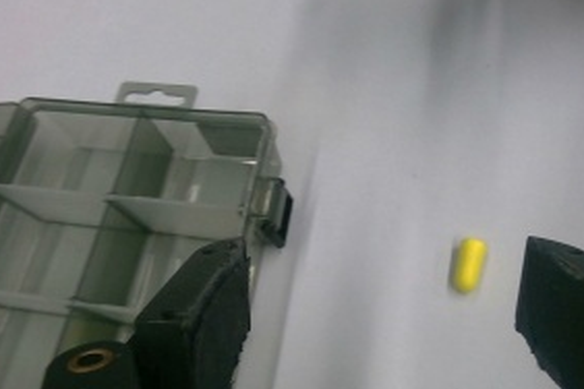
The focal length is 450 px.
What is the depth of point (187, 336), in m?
0.068
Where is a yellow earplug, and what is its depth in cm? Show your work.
Pixel: (473, 249)
Edges: (462, 290), (476, 238)
Size in the image = √((476 − 462)² + (290 − 238)²) = 54 px
True size ≈ 2.5 cm
Distance from the camera = focal length × true size / size in the image = 450 × 2.5 / 54 = 20.8 cm
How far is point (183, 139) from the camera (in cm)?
23.5
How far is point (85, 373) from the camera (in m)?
0.063
